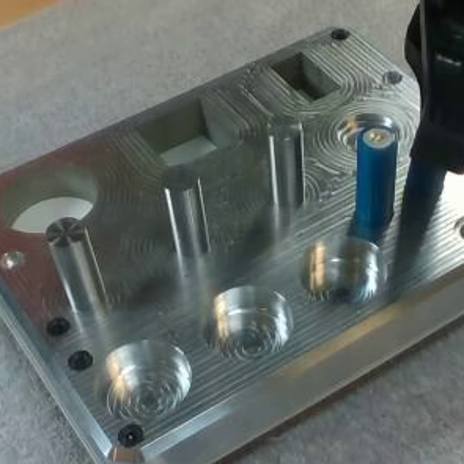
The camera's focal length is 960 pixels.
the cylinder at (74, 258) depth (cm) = 39
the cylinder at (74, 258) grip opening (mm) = 16
